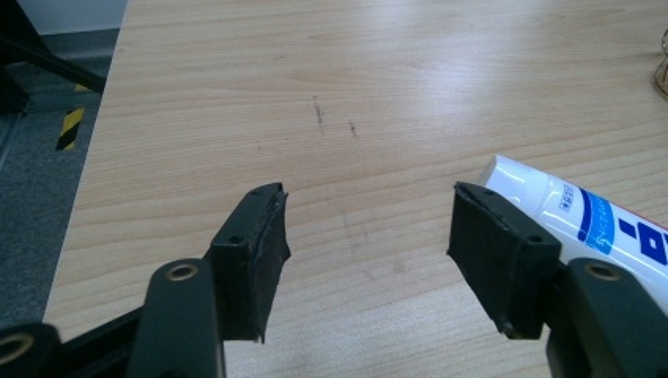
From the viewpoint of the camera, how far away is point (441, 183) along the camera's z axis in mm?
207

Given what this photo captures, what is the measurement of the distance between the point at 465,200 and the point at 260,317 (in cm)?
6.1

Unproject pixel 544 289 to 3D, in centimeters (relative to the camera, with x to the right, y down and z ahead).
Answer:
(4.5, 2.1, 7.3)

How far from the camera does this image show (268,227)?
0.09 meters

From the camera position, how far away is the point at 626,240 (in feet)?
0.49

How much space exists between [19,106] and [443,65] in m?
1.40

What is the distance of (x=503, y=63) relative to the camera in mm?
283

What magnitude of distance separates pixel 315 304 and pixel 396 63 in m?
0.20

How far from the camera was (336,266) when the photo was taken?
0.17m

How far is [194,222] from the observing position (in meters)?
0.19

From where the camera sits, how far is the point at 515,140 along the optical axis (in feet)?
0.76

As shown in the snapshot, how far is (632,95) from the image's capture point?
263 mm

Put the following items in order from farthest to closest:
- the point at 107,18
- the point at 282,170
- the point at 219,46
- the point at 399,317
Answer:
the point at 107,18
the point at 219,46
the point at 282,170
the point at 399,317

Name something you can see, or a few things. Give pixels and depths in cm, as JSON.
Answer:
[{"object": "tube", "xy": [585, 226], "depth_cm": 15.0}]

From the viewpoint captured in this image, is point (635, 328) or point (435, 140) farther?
point (435, 140)

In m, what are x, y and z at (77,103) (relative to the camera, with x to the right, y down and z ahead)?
(-0.863, -0.290, 1.141)

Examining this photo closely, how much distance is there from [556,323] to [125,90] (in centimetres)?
28.9

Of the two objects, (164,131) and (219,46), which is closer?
(164,131)
